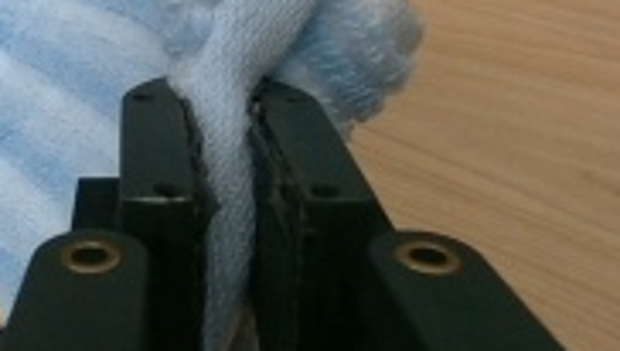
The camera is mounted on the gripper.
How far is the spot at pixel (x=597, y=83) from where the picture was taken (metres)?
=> 0.268 m
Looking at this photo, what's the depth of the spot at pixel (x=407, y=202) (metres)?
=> 0.238 m
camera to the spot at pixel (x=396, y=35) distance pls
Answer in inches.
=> 5.4 in
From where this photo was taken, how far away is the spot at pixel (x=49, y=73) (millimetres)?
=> 143 mm
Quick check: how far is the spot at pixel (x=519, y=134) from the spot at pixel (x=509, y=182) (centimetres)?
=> 2.0 cm
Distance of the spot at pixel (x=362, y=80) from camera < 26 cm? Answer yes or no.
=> yes
